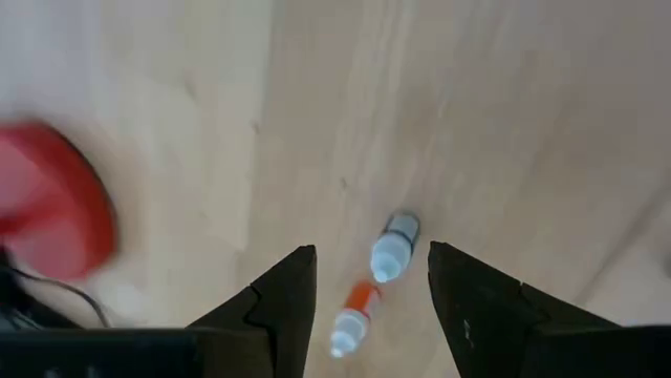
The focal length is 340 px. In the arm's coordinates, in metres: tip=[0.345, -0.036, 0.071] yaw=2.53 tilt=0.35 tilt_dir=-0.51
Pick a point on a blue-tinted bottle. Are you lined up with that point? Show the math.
Blue-tinted bottle: at (395, 249)
Spot straight below the gripper: (407, 178)
Gap right in the picture ≈ 0.002 m
Gap up in the picture ≈ -0.022 m
Picture right, in the arm's axes = (cos(yaw), sin(yaw)) = (cos(2.53), sin(2.53)) = (-0.819, 0.574)
Picture up, in the arm's axes = (-sin(yaw), cos(yaw)) = (-0.574, -0.819)
Move = gap right × picture right + gap up × picture up = 0.002 × (-0.819, 0.574) + (-0.022) × (-0.574, -0.819) = (0.011, 0.019) m
New position = tip + move = (0.345, -0.036) + (0.011, 0.019) = (0.356, -0.017) m
Distance to move = √(0.011² + 0.019²) = 0.022 m
Lined up (within 0.02 m)? 0.022 ≥ 0.02, so no
